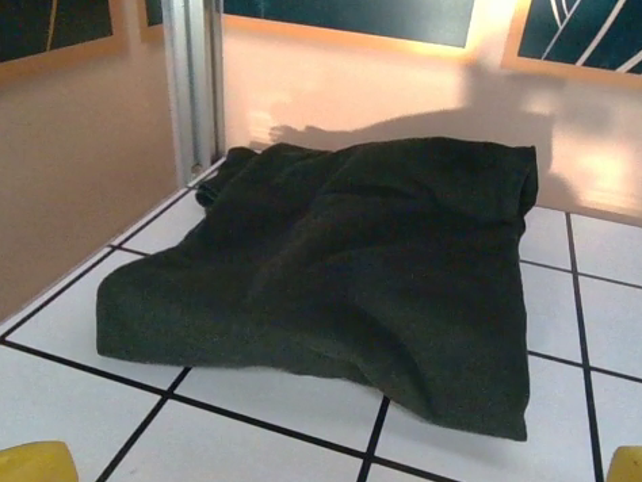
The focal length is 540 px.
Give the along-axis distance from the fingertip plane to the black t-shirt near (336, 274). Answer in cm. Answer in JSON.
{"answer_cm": 16.8}
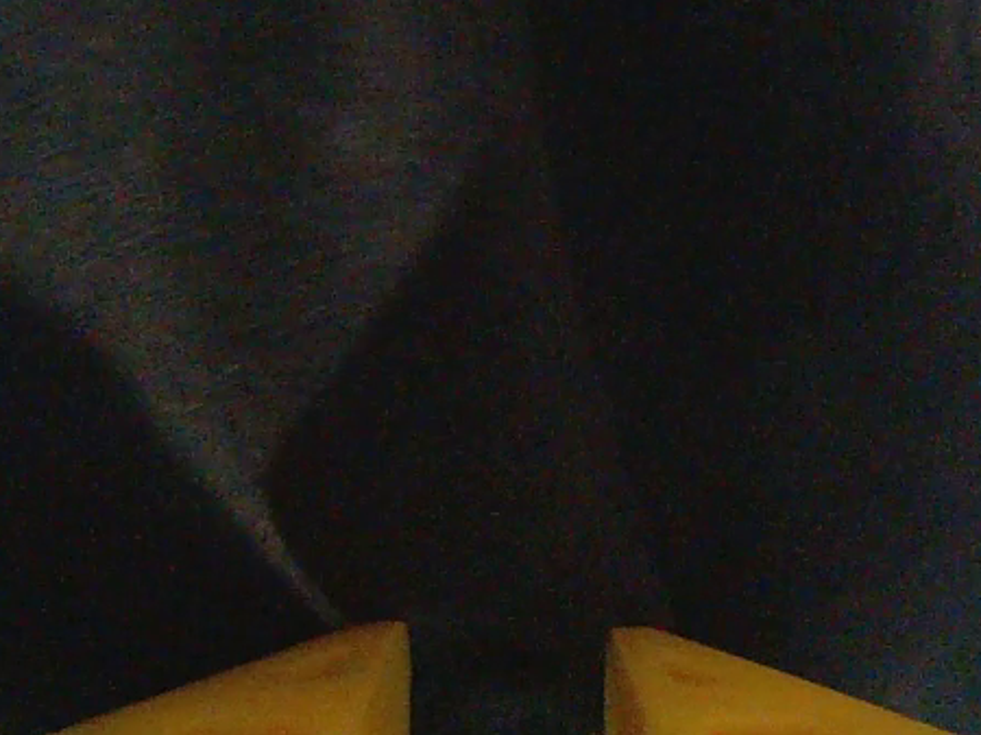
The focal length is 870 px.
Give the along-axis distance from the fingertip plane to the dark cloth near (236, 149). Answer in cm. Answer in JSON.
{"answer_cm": 2.5}
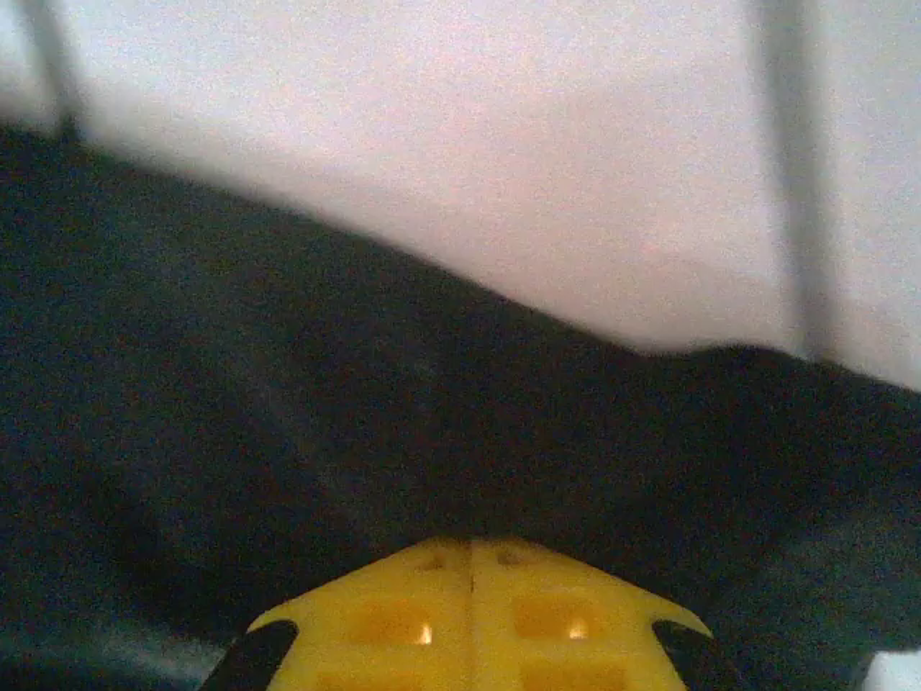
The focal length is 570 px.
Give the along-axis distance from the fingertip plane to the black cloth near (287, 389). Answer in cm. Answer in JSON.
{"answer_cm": 1.1}
